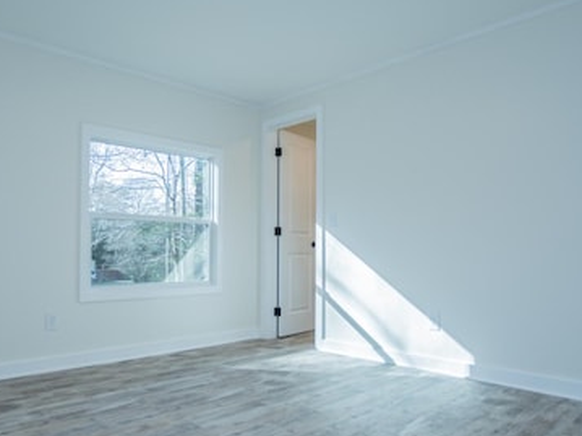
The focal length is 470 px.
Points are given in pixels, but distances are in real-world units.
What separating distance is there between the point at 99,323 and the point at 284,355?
161 centimetres

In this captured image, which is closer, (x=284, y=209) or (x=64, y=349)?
(x=64, y=349)

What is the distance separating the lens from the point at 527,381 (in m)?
3.19

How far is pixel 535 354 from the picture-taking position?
3.20 metres

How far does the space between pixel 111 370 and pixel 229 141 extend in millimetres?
2486

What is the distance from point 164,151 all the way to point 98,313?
158 cm

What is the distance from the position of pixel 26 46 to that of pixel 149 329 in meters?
2.47

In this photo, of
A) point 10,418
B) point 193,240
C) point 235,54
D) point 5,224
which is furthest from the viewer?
point 193,240

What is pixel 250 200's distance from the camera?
4993 mm

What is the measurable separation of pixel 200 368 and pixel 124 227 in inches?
54.8

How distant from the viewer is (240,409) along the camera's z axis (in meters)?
2.66

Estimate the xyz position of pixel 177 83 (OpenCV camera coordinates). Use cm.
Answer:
(-107, -124, 437)

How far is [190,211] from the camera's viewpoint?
14.8 ft

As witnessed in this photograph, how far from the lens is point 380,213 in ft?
13.4

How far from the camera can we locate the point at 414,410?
108 inches

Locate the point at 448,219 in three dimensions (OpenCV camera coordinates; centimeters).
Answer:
(116, 2, 367)

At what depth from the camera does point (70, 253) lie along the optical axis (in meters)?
3.58

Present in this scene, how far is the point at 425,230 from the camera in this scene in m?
3.78

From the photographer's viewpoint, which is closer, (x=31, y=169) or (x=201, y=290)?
(x=31, y=169)

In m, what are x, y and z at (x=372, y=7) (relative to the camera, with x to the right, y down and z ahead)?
(0.51, -1.35, 3.20)

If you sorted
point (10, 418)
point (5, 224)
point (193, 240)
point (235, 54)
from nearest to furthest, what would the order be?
point (10, 418) < point (5, 224) < point (235, 54) < point (193, 240)

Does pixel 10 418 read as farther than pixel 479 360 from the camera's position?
No

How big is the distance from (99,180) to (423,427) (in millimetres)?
3023
